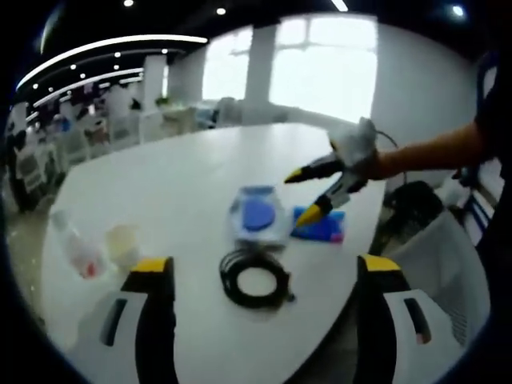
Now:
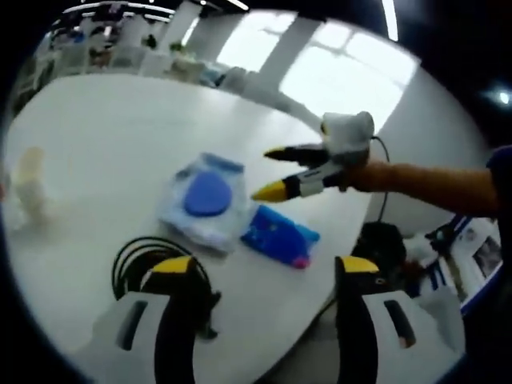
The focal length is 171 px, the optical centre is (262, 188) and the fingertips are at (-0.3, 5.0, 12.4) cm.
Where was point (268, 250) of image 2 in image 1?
[311, 236]
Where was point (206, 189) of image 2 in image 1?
[256, 211]
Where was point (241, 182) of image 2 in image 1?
[276, 198]
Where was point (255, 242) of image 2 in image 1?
[301, 234]
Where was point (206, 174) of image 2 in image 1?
[250, 202]
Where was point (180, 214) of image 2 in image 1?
[245, 232]
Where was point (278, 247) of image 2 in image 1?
[318, 232]
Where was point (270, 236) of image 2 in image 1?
[310, 227]
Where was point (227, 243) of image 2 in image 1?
[283, 239]
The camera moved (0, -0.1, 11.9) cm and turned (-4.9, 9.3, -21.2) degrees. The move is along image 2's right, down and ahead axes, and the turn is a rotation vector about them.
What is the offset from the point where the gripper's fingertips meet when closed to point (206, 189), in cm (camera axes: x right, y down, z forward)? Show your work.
Match in image 1: (256, 211)
Lens distortion: too large to triangulate
Depth by eye ≈ 27.6 cm
Right of the camera ≈ -9.4 cm
Down from the camera ≈ 0.2 cm
From the fingertips = (right, down, depth) − fingertips = (-9.4, 0.2, 27.6) − (-0.3, 5.0, 12.4) = (-9.1, -4.8, 15.2) cm
Between the fingers? no
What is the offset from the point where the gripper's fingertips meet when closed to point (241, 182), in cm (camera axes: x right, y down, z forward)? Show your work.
Match in image 1: (276, 198)
Lens distortion: small
Without the rotation = (276, 198) rotated by (4.9, -9.3, 21.2) degrees = (247, 183)
Disparity in x = 247 − 241 = 6 px, too small to triangulate
Depth by eye ≈ 35.1 cm
Right of the camera ≈ -4.5 cm
Down from the camera ≈ -1.1 cm
From the fingertips = (right, down, depth) − fingertips = (-4.5, -1.1, 35.1) − (-0.3, 5.0, 12.4) = (-4.2, -6.1, 22.7) cm
Between the fingers? no
